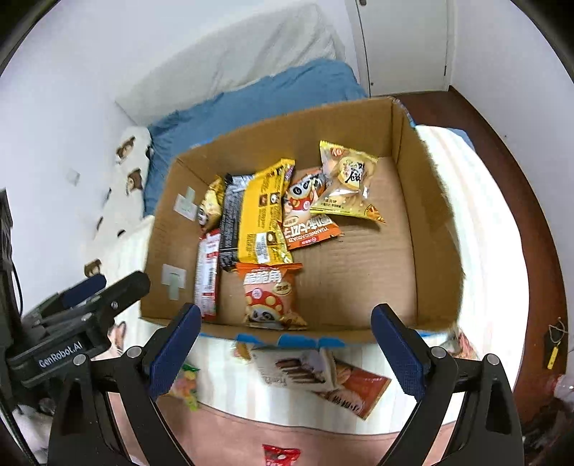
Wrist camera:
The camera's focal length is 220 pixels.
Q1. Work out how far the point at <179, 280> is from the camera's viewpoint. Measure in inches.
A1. 12.1

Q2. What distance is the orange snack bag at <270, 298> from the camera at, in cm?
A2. 25.0

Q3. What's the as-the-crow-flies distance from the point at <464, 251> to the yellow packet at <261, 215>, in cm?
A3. 26.6

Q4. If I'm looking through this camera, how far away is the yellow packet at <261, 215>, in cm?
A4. 29.1

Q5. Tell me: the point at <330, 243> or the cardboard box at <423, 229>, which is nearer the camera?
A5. cardboard box at <423, 229>

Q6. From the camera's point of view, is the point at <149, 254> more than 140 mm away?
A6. Yes.

